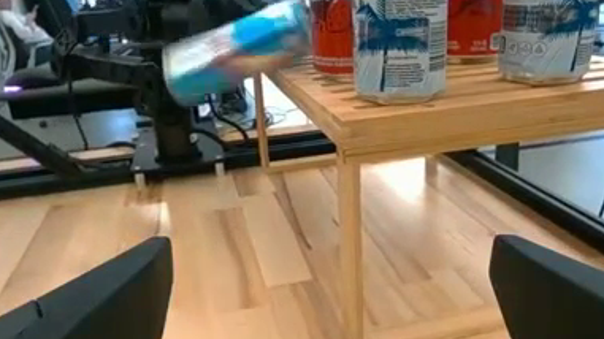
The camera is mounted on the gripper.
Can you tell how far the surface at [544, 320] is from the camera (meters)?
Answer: 0.089 m
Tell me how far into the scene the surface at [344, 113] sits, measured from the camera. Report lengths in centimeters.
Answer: 30.6 cm
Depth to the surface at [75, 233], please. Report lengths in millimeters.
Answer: 549 mm
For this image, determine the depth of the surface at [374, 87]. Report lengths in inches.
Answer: 12.3 in
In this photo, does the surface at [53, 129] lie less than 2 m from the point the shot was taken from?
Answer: yes
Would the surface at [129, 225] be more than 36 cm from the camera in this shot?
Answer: yes
